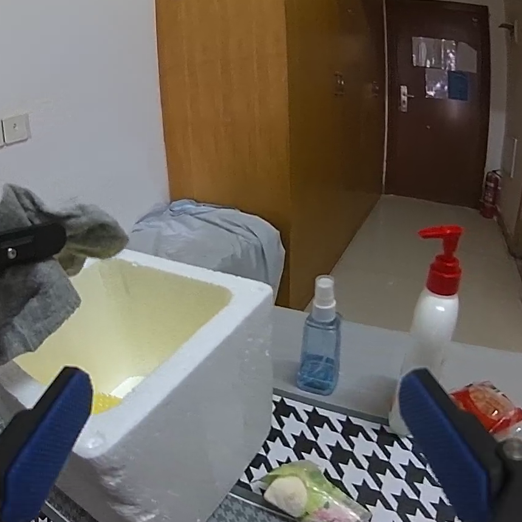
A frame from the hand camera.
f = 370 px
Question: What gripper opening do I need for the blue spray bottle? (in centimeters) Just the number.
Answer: 3.9

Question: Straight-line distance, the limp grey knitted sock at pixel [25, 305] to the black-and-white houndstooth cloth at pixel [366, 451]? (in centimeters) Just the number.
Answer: 30.2

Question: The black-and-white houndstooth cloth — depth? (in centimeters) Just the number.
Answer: 30.0

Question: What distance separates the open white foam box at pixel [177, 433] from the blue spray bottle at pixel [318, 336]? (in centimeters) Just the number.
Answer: 19.9

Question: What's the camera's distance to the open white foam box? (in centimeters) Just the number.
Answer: 18.5

